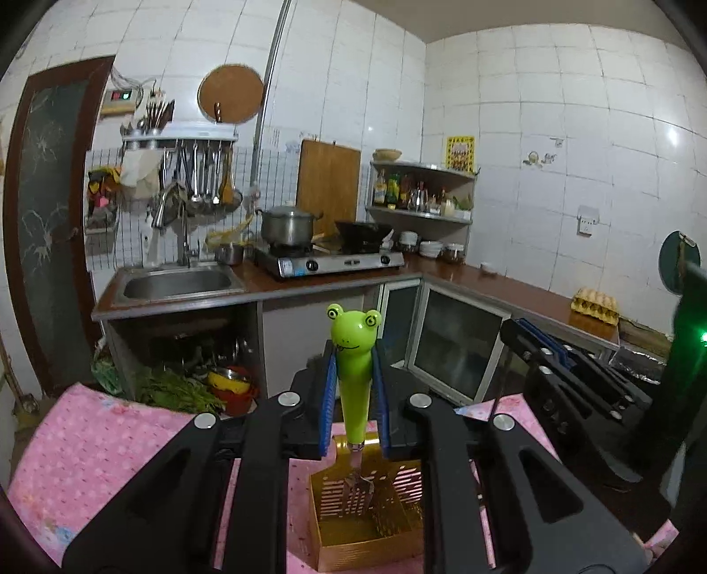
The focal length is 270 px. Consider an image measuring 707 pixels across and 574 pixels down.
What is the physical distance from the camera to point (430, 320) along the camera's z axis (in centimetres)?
148.3

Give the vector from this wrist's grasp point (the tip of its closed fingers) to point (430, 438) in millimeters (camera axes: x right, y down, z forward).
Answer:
(21, 7, -68)

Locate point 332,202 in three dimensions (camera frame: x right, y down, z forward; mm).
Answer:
(-126, -490, 1641)

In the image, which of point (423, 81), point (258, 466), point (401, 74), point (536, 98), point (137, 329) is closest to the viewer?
point (258, 466)

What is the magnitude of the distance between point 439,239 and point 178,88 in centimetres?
197.9

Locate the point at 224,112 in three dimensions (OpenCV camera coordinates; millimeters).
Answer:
(-653, -862, 1083)

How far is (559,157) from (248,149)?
1.81m

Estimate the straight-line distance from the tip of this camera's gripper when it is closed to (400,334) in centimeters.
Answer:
144.2

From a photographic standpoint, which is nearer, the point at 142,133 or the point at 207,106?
the point at 142,133

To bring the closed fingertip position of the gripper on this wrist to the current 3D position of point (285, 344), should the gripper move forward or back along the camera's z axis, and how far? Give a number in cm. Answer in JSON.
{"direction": "forward", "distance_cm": 97.2}

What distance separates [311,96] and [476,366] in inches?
70.38

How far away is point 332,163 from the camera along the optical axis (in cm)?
156.6

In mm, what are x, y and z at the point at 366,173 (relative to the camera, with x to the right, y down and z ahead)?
(93, -740, 1767)

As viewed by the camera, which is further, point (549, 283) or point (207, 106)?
point (549, 283)

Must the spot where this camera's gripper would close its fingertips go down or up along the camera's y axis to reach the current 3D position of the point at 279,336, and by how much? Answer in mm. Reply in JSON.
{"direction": "down", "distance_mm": 188}

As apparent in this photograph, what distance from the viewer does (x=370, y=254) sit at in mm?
1315

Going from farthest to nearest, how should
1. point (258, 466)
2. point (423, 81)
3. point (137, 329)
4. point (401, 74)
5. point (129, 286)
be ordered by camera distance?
point (423, 81), point (401, 74), point (129, 286), point (137, 329), point (258, 466)

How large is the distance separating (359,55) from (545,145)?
138.8 cm

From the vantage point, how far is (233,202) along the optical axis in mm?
1224

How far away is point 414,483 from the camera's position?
21.1cm

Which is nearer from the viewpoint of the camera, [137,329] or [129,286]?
[137,329]

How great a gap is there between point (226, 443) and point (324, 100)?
5.880 feet

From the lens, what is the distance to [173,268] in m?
1.08

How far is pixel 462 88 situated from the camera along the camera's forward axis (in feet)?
5.22

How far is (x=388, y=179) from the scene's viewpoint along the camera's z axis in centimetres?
175.9

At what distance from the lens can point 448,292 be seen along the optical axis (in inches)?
52.84

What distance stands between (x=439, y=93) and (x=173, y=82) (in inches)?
75.58
